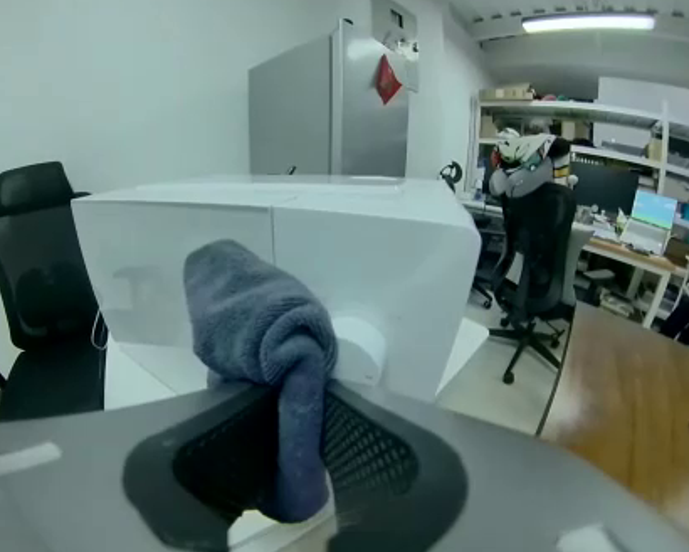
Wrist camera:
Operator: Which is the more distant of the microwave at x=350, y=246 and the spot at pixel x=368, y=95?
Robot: spot at pixel x=368, y=95
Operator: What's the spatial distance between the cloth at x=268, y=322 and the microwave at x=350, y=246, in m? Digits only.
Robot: 0.047
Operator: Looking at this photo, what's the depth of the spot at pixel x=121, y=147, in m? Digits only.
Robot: 0.728
